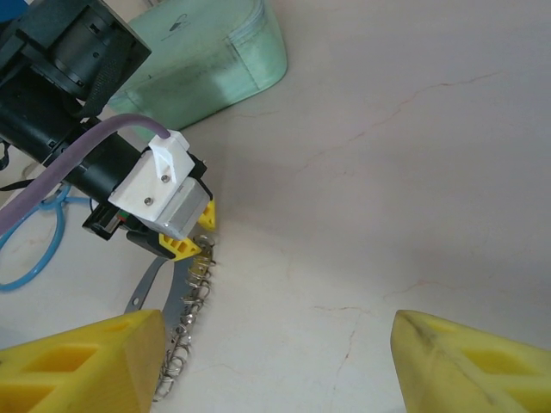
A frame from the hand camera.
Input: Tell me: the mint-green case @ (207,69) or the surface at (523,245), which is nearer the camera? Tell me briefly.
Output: Looks like the surface at (523,245).
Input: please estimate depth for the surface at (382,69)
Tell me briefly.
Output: About 388 mm.
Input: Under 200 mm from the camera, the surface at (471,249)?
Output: No.
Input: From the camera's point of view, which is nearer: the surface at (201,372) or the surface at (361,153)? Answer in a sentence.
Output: That would be the surface at (201,372).
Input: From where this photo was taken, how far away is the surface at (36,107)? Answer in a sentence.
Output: It's 237 mm away.
